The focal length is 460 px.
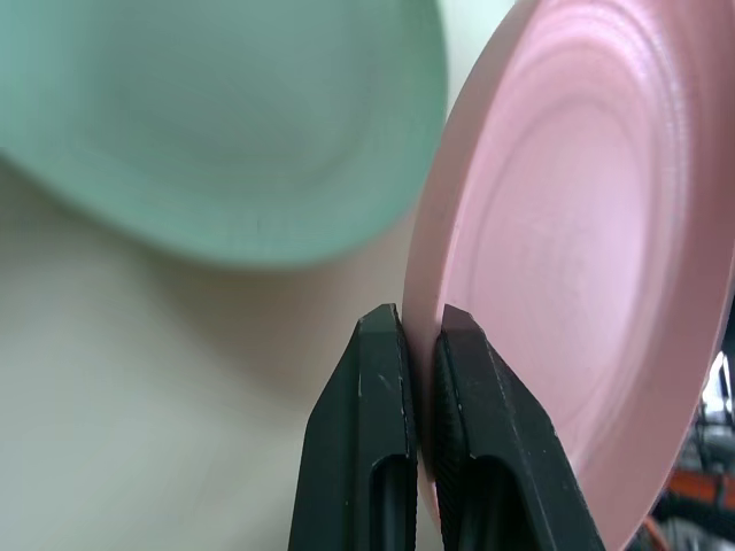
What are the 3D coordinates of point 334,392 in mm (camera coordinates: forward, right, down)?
(70, -5, 17)

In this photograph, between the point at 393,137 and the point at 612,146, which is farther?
the point at 393,137

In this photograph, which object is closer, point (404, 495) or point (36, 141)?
point (404, 495)

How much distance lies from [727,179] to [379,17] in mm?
166

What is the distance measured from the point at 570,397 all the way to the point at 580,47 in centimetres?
12.3

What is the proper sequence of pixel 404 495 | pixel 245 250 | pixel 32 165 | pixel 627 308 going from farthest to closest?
pixel 627 308 → pixel 245 250 → pixel 32 165 → pixel 404 495

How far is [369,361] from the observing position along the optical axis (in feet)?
0.239

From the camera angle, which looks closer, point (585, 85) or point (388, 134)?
point (585, 85)

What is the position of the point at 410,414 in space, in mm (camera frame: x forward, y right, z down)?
(68, 7, 20)

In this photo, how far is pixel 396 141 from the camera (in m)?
0.206

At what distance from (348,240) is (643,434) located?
14.6cm

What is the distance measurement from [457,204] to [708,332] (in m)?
0.186

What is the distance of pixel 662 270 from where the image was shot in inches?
7.85

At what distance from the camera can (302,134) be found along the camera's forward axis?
0.173m

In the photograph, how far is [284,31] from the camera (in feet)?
0.565

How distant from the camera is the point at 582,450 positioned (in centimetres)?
17.9

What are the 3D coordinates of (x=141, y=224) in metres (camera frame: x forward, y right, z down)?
(0.129, -0.065, -0.017)

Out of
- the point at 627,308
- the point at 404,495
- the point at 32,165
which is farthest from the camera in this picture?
the point at 627,308

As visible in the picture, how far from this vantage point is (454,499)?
0.065 m

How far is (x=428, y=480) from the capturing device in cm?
7.8

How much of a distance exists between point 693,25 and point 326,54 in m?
0.131

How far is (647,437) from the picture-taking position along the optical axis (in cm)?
18.5

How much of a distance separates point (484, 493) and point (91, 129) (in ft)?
0.428
